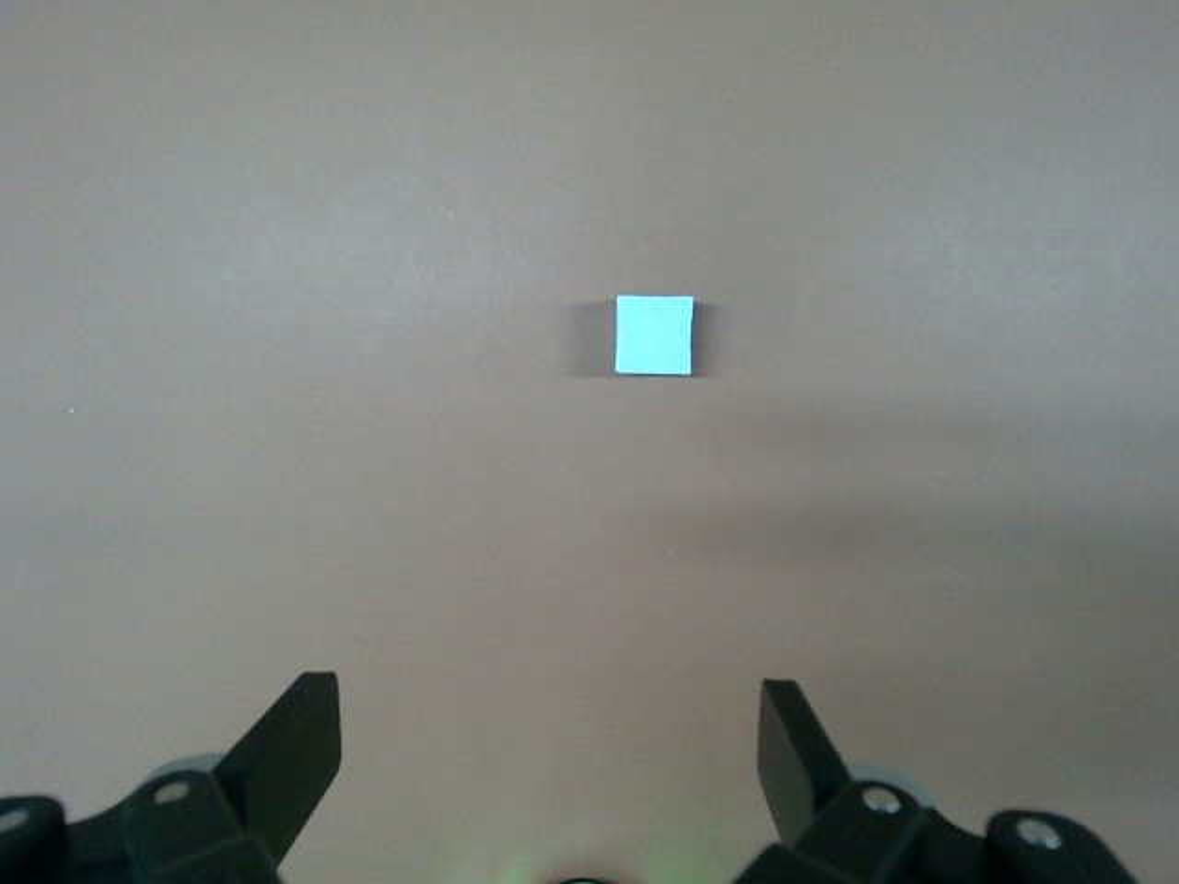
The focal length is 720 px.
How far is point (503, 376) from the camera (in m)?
0.620
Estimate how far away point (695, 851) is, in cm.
68.6
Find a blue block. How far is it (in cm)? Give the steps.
Position in the image: (653, 321)
Opposite edges: (653, 374), (655, 295)
Size in the image = √((655 − 653)² + (374 − 295)²) = 79 px
Physical size ≈ 6.0 cm
Distance = focal length × physical size ÷ size in the image = 720 × 6.0 ÷ 79 = 54.7 cm
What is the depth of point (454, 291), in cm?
61.0
